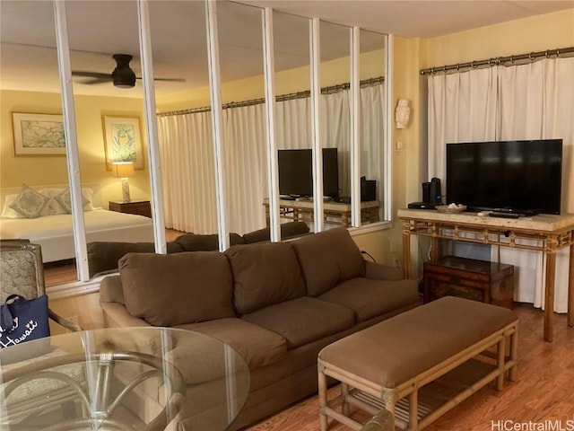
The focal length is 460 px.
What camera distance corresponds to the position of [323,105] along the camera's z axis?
4.37m

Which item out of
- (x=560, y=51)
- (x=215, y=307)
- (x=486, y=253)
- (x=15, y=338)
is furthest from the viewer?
(x=486, y=253)

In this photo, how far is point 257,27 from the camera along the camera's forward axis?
367 centimetres

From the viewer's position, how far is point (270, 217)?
390cm

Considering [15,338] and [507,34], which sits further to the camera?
[507,34]

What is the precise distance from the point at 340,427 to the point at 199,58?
2688 millimetres

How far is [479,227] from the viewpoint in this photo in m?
3.81

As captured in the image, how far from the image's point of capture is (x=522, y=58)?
396cm

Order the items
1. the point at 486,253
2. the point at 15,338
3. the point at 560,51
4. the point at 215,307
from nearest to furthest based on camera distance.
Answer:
1. the point at 15,338
2. the point at 215,307
3. the point at 560,51
4. the point at 486,253

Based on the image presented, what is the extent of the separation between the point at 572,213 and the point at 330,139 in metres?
2.16

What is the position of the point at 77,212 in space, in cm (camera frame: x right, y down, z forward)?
(-132, -2, 292)

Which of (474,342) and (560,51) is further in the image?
(560,51)

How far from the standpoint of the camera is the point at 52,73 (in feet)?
9.32

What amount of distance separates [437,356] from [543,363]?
1.32m

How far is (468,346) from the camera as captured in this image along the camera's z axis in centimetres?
247

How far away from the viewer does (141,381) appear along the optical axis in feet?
6.76

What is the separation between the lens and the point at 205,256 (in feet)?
9.87

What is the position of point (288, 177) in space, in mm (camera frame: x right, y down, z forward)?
(12, -335, 4066)

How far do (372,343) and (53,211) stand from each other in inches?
83.4

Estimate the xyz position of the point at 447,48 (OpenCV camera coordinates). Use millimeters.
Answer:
(1569, -1630, 4508)

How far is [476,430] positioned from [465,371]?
501mm

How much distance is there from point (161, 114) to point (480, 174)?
273cm

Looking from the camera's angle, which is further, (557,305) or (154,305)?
(557,305)
